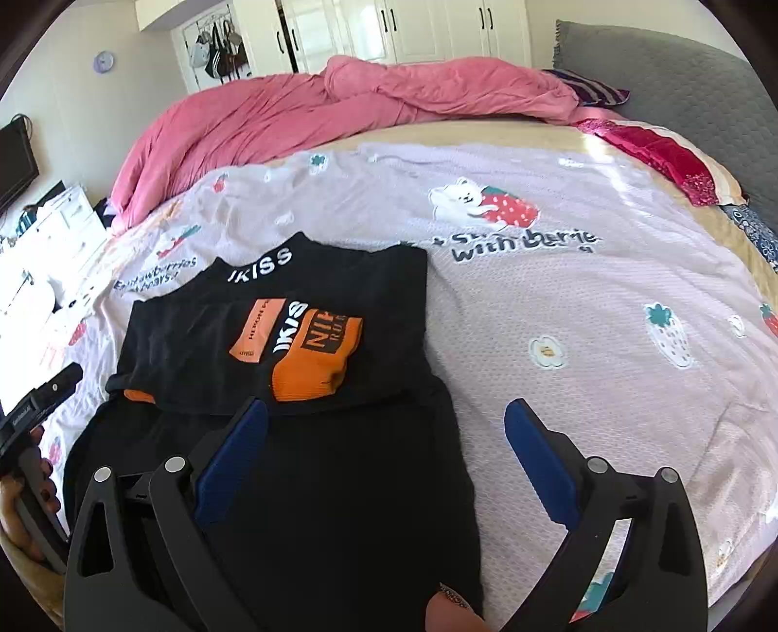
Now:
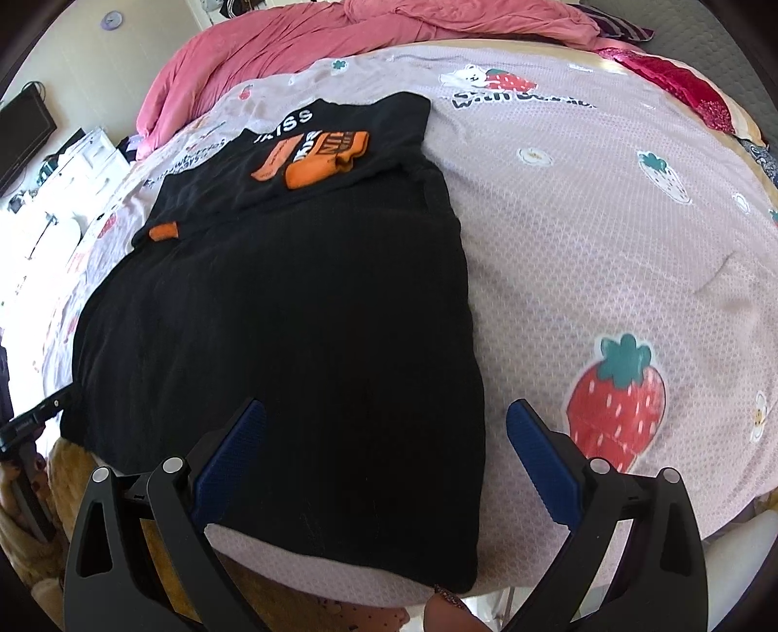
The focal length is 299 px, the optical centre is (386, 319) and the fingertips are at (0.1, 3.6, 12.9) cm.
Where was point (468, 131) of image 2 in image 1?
[472, 306]
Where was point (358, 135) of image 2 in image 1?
[350, 323]
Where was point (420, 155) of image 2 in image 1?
[425, 367]
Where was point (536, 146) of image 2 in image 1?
[546, 328]
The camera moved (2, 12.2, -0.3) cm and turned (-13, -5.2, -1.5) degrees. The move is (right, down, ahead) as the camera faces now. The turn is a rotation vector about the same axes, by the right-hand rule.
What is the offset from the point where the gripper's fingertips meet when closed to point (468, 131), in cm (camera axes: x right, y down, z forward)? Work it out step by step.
Match in image 1: (472, 306)
Lens distortion: too large to triangulate
Depth by eye ≈ 24.3 cm
Right of the camera ≈ 8.0 cm
Down from the camera ≈ -18.5 cm
From the fingertips = (right, down, depth) − fingertips = (8.0, -18.5, 24.3) − (0.1, 3.6, 12.9) = (7.9, -22.1, 11.4) cm
Would closing now pinch that exact spot? no
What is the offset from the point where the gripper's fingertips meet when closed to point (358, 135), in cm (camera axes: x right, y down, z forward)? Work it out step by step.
Match in image 1: (350, 323)
Lens distortion: too large to triangulate
Depth by eye ≈ 24.3 cm
Right of the camera ≈ -2.7 cm
Down from the camera ≈ -17.4 cm
From the fingertips = (right, down, depth) − fingertips = (-2.7, -17.4, 24.3) − (0.1, 3.6, 12.9) = (-2.8, -21.0, 11.4) cm
Would closing now pinch that exact spot? no
